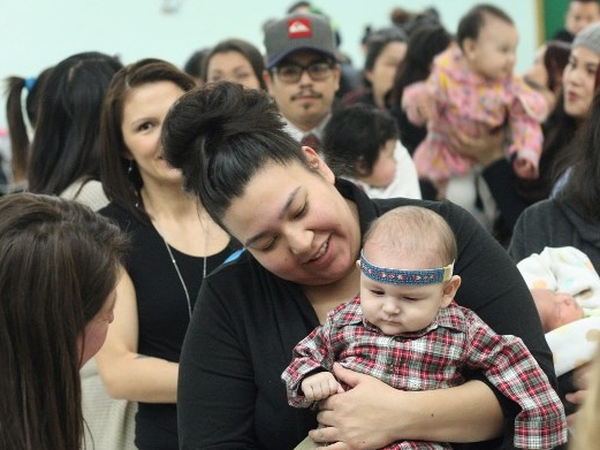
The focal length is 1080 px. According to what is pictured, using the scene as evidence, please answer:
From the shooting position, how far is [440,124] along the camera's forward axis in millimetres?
4565

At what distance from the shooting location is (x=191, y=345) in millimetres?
2082

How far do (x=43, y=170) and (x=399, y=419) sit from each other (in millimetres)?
1896

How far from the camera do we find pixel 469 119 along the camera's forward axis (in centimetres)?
442

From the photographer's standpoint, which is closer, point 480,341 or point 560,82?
point 480,341

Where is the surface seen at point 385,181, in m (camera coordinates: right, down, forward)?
(0.32, -0.17, 4.09)

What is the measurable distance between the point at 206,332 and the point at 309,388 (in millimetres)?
264

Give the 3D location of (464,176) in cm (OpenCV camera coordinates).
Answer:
(68, -20, 446)

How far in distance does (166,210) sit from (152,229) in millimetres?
118

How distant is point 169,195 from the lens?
3048mm

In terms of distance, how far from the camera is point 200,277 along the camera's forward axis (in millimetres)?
2882

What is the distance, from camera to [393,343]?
197cm

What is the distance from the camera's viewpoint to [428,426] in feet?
6.13

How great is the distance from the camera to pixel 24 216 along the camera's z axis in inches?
70.5

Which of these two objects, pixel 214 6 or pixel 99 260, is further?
pixel 214 6

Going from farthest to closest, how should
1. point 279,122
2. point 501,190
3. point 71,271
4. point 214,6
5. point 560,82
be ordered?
point 214,6 → point 560,82 → point 501,190 → point 279,122 → point 71,271

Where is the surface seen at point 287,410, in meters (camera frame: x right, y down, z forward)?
(-0.02, 0.35, 2.02)

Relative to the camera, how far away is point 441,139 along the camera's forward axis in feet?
14.8

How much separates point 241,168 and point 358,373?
0.45m

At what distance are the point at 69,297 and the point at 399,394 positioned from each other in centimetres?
59

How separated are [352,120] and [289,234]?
2.13 meters

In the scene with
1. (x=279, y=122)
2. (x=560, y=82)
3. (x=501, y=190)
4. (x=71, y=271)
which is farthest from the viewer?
(x=560, y=82)

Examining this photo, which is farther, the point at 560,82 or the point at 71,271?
the point at 560,82
